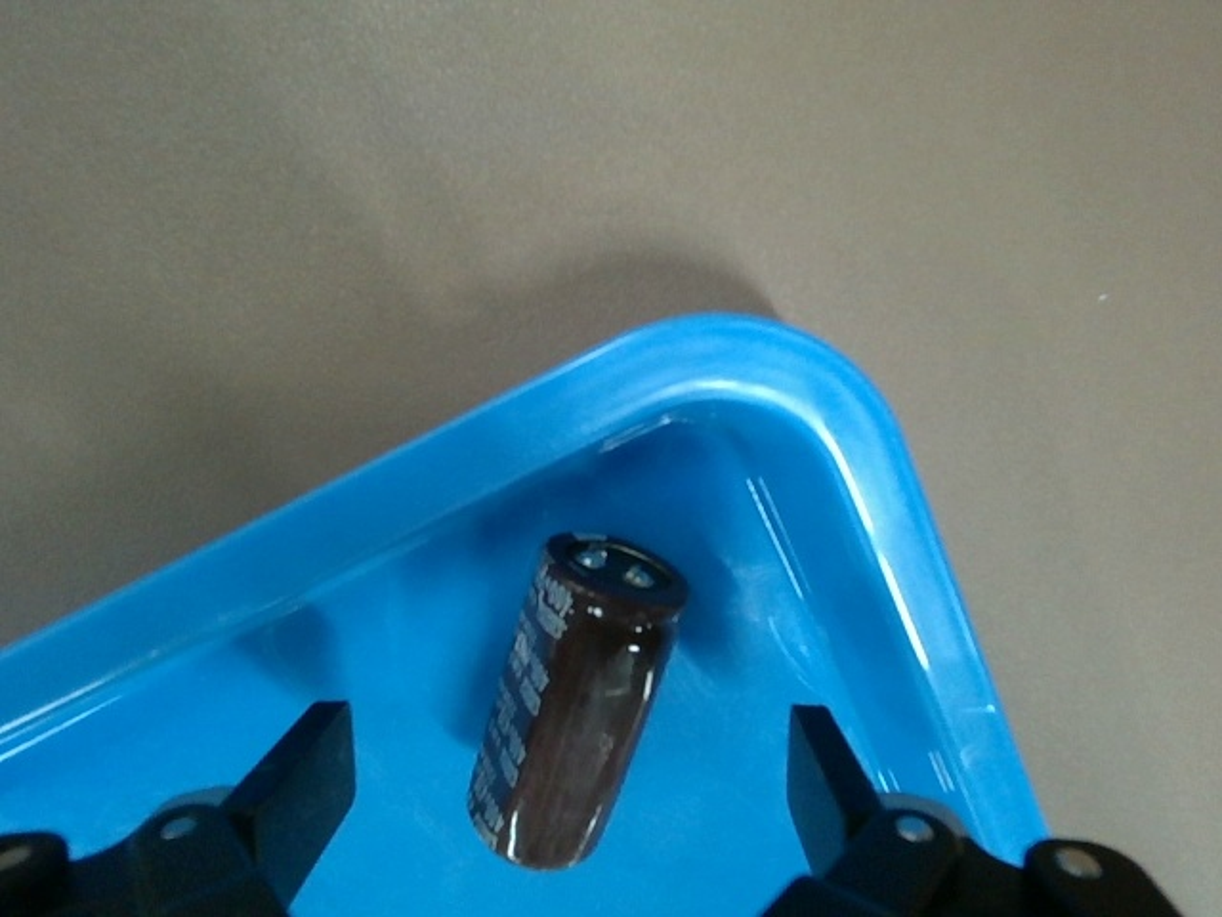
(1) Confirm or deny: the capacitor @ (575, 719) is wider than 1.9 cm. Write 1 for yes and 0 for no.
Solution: 1
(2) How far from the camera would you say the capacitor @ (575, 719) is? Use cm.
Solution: 13.4 cm, roughly.
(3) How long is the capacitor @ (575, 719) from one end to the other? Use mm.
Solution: It measures roughly 66 mm.
